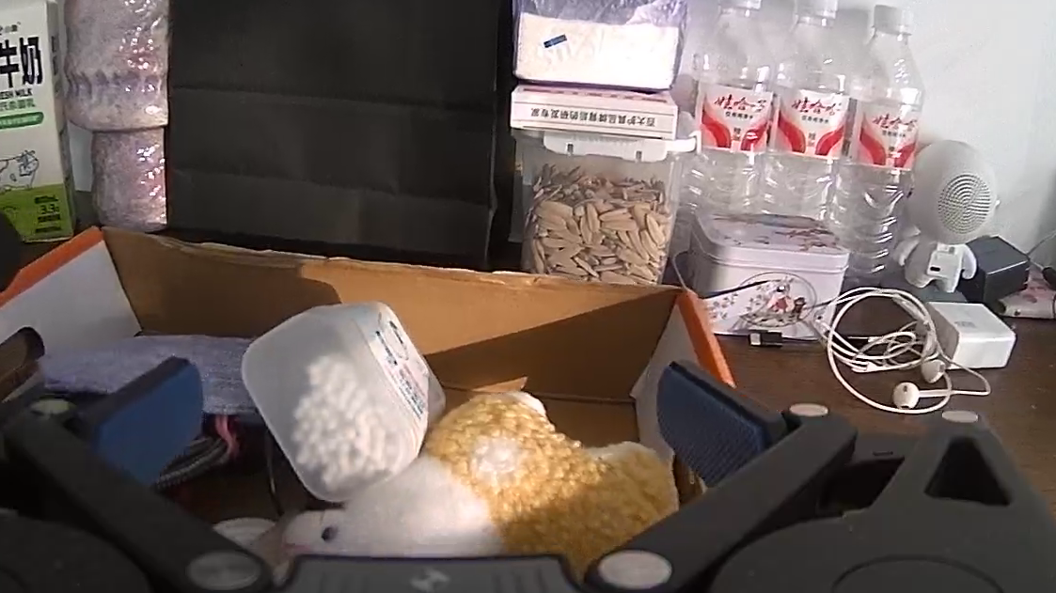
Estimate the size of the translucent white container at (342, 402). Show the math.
Real size ≈ 6.4 cm
Edge pixels: (296, 315), (395, 473)
Size in pixels = √((395 − 296)² + (473 − 315)²) = 186 px
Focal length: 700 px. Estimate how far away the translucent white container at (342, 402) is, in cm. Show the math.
Depth = focal length × real size ÷ size in pixels = 700 × 6.4 ÷ 186 = 24.1 cm
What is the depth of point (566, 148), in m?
0.424
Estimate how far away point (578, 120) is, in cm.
39.5
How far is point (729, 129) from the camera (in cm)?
47.0
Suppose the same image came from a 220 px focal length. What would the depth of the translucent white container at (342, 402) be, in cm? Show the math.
Depth = focal length × real size ÷ size in pixels = 220 × 6.4 ÷ 186 = 7.6 cm
